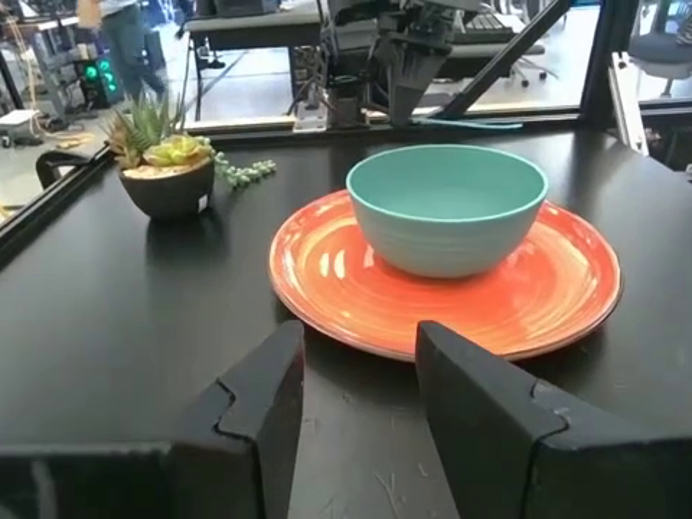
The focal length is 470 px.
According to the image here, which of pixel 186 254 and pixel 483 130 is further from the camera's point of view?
pixel 483 130

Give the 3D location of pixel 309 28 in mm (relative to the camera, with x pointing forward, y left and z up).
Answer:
(1030, 83, 512)

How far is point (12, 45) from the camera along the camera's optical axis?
3.86 meters

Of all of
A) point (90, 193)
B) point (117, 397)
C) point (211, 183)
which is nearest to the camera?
point (117, 397)

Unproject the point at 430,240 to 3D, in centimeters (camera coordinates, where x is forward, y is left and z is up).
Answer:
(30.9, -5.4, 1.3)

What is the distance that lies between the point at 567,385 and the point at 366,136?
50.3 centimetres

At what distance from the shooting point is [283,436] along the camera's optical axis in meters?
0.08

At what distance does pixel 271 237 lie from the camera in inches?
18.18

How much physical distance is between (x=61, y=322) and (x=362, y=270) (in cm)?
24.6

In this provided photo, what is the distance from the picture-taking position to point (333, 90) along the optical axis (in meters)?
0.68

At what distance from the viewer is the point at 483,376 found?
7.7 cm

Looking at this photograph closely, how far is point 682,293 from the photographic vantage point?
1.164 feet

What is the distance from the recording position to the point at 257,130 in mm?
749

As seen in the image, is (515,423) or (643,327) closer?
(515,423)

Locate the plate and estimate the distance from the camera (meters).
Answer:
[534, 312], 0.323 meters

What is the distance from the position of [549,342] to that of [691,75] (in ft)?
11.60

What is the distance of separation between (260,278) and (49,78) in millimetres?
4550

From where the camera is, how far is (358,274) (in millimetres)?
379
